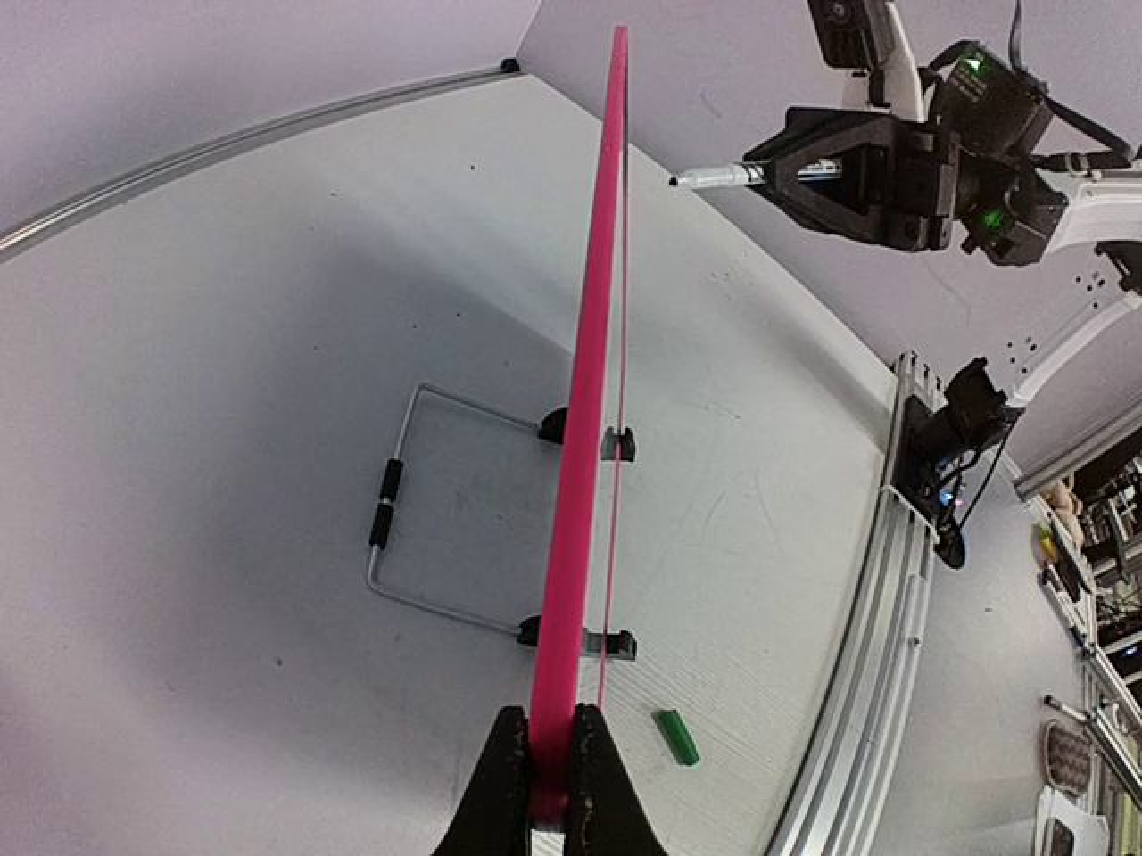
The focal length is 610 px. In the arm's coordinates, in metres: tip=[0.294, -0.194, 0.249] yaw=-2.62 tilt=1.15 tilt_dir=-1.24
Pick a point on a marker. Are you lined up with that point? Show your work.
Marker: at (743, 173)
Where the gripper would land if lowered vertically: (370, 779)
Error right in the image: about 0.075 m
Error up in the image: about 0.205 m
Image right, in the arm's axes = (cos(yaw), sin(yaw)) = (cos(-2.62), sin(-2.62)) = (-0.867, -0.498)
Image up, in the arm's axes = (-sin(yaw), cos(yaw)) = (0.498, -0.867)
Move = error right * image right + error up * image up = 0.075 * (-0.867, -0.498) + 0.205 * (0.498, -0.867) = (0.037, -0.215) m
Target = tip + move = (0.294, -0.194) + (0.037, -0.215) = (0.331, -0.409) m
Length of the move = sqrt(0.037^2 + (-0.215)^2) = 0.218 m
Lined up (within 0.02 m)? 0.218 >= 0.02, so no
